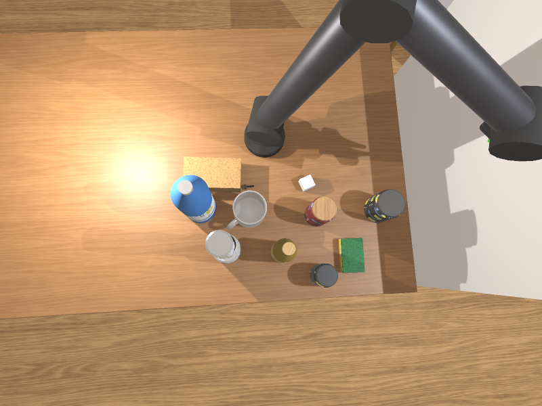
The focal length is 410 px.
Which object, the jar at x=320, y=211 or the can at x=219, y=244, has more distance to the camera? The jar
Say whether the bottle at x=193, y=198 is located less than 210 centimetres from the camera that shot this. Yes
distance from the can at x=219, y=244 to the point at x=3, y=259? 71.5 centimetres
